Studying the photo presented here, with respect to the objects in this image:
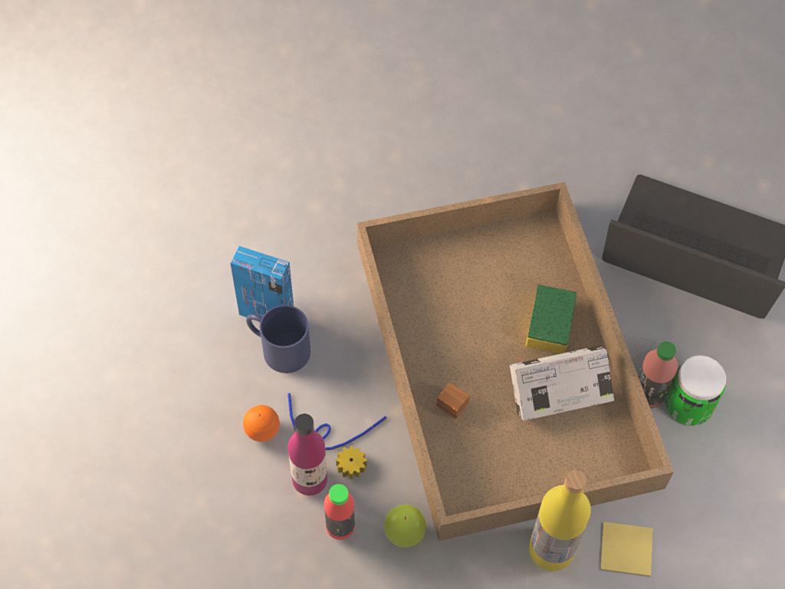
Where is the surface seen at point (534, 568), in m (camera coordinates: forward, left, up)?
(2.186, -0.234, -0.452)

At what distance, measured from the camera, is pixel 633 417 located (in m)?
2.313

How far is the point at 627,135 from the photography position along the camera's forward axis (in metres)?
2.637

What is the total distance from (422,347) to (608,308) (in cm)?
33.8

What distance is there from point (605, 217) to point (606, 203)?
0.106ft

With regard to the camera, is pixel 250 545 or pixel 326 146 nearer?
pixel 250 545

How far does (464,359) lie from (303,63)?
74.9 cm

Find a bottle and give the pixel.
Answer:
(560, 524)

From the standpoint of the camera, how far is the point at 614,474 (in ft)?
7.444

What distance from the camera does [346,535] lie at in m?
2.196

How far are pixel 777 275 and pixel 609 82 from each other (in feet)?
1.767

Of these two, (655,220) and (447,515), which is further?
(655,220)

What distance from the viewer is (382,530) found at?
7.268ft

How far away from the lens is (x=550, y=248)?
2.497 meters

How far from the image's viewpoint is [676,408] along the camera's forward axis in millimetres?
2291

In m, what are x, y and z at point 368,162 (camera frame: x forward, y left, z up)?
(2.595, 0.047, 0.259)

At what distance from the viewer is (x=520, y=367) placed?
2.274 meters

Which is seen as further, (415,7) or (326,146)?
(415,7)
